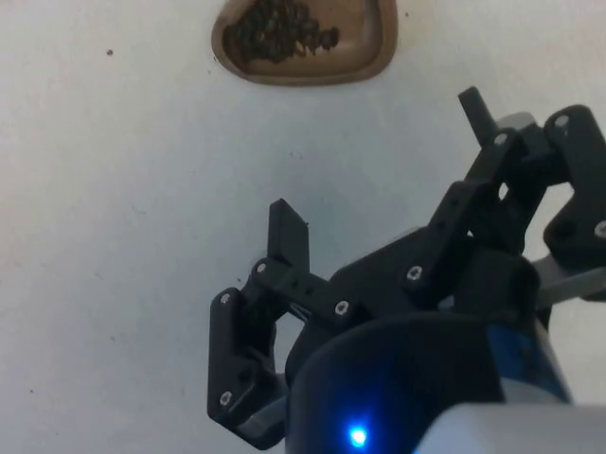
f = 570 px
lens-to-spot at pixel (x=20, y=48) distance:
32.6 cm
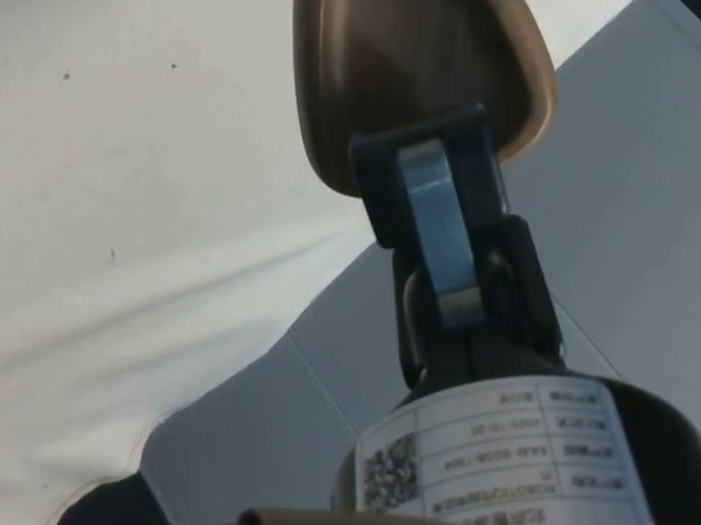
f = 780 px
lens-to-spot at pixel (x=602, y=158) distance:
102.1 cm
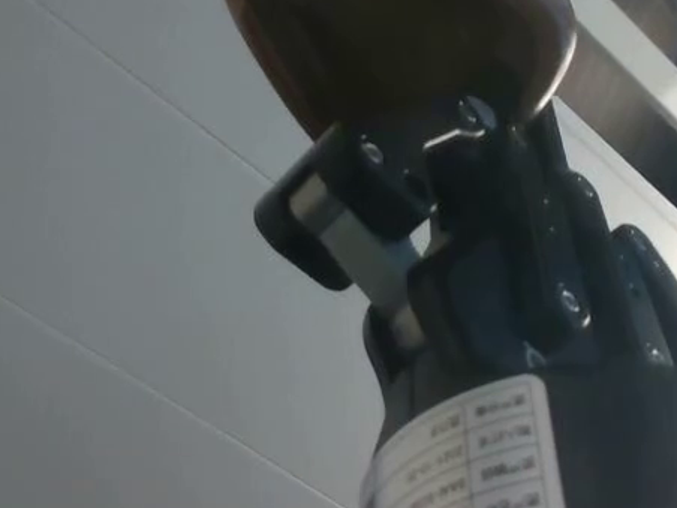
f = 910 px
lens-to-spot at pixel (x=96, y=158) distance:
131.0 cm
